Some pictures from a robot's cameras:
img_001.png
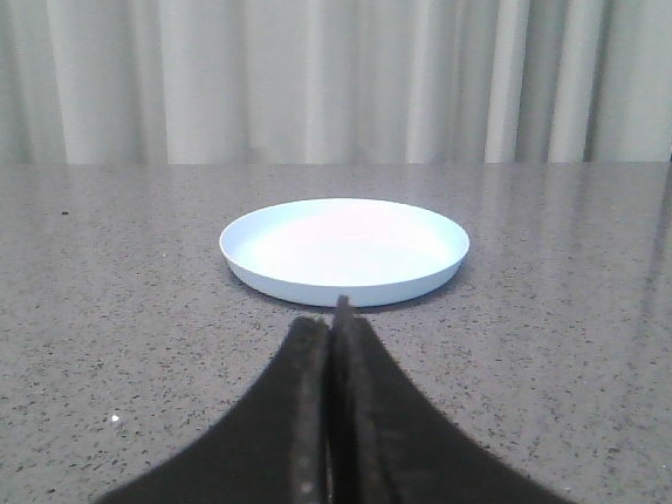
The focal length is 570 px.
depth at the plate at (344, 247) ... 18.3 inches
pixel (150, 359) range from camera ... 12.4 inches
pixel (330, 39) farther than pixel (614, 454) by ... 17.7 inches
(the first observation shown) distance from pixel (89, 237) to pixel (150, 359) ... 8.8 inches
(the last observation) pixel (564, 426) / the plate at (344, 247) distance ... 9.3 inches
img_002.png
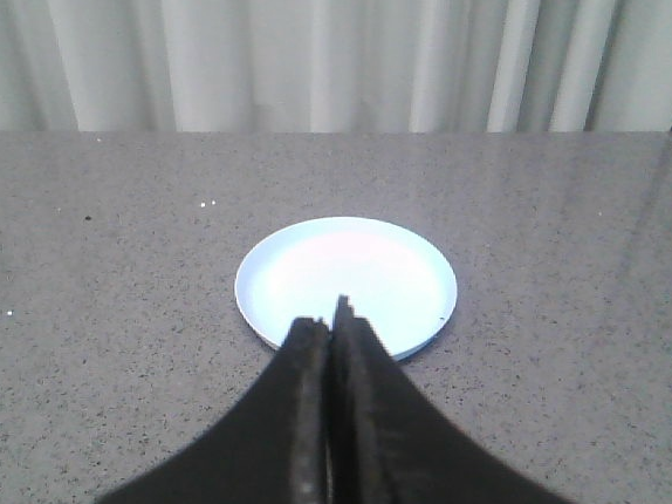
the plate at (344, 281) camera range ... 20.2 inches
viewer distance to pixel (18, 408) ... 16.0 inches
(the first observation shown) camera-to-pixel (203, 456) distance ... 2.7 inches
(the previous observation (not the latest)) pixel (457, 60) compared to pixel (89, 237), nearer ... pixel (89, 237)
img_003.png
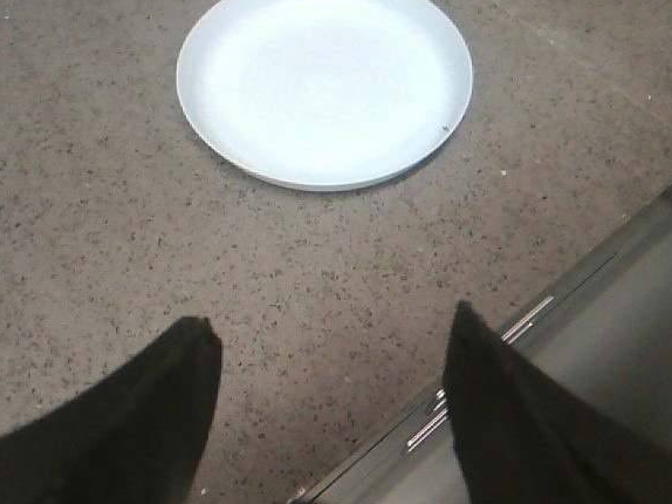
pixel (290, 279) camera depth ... 12.2 inches
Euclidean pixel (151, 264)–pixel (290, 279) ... 3.0 inches
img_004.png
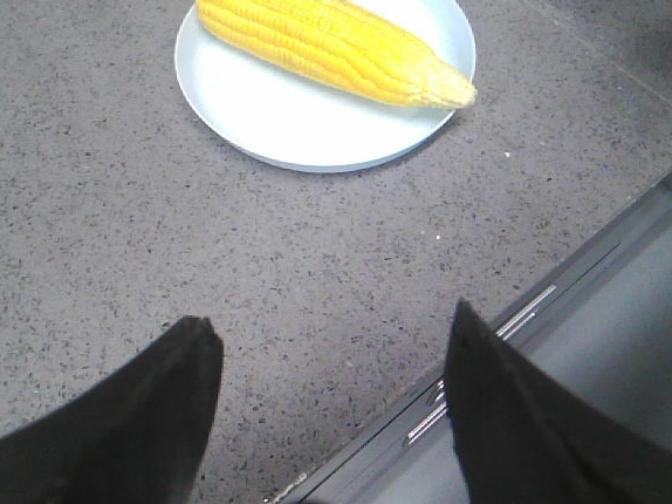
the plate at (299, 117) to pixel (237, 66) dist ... 2.3 inches
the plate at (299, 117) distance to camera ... 13.6 inches
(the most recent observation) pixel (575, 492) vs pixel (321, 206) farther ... pixel (321, 206)
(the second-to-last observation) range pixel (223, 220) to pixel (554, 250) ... 7.3 inches
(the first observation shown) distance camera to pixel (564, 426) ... 10.3 inches
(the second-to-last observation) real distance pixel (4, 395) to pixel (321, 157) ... 8.1 inches
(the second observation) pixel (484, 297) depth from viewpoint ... 19.6 inches
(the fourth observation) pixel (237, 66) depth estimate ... 14.4 inches
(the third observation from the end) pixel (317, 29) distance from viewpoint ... 27.0 inches
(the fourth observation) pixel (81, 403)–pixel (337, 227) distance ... 9.3 inches
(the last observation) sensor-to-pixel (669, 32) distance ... 15.1 inches
